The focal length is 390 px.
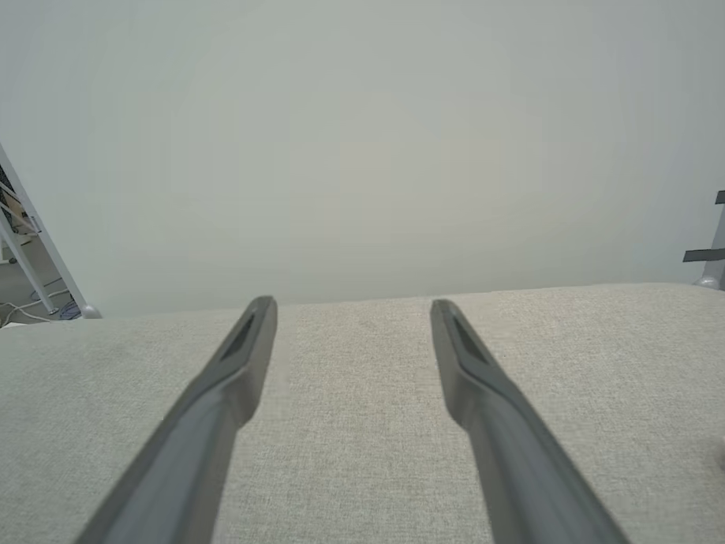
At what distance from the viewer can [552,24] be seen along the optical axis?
47.9cm

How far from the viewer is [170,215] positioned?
0.676 metres

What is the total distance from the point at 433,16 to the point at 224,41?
28.6 cm

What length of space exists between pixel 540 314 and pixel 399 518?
252 mm

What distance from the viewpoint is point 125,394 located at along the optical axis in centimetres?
34.9

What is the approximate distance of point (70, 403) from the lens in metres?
0.347

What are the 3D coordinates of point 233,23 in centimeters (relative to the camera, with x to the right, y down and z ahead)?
(-17.7, -34.2, 51.4)

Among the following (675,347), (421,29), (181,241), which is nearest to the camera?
(675,347)

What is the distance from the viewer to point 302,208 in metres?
0.640

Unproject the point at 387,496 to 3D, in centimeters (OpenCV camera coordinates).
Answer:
(1.6, 14.0, 24.0)

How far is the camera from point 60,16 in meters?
0.528

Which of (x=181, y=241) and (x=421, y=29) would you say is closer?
(x=421, y=29)

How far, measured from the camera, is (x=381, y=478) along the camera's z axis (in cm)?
25.2

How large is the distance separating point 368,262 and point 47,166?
1.995 feet

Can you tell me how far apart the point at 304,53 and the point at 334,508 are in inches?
21.07

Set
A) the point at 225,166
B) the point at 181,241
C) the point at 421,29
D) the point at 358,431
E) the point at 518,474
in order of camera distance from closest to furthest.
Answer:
the point at 518,474
the point at 358,431
the point at 421,29
the point at 225,166
the point at 181,241

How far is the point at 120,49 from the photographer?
1.785 ft

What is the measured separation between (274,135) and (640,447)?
21.95 inches

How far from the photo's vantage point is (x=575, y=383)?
0.307 metres

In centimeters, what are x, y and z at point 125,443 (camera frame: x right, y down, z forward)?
(-19.1, 13.9, 29.6)

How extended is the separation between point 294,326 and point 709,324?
39.9 cm

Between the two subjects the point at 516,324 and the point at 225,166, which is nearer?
the point at 516,324

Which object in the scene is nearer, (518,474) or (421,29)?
(518,474)
